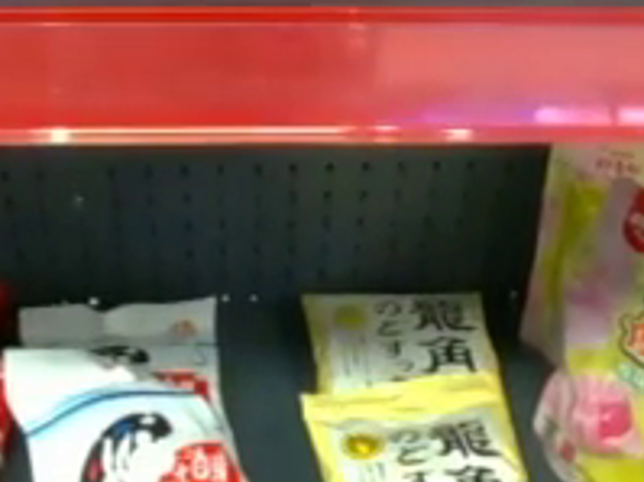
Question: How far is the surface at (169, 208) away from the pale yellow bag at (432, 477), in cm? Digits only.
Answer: 23.6

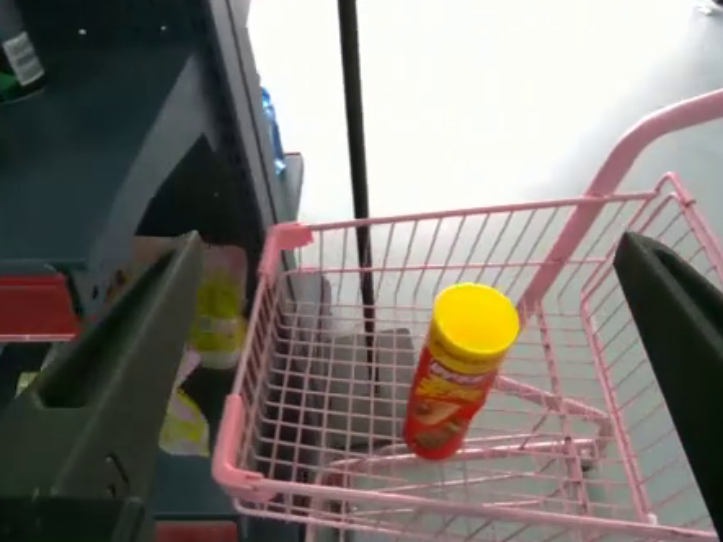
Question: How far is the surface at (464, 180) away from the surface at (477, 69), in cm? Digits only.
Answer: 67.8

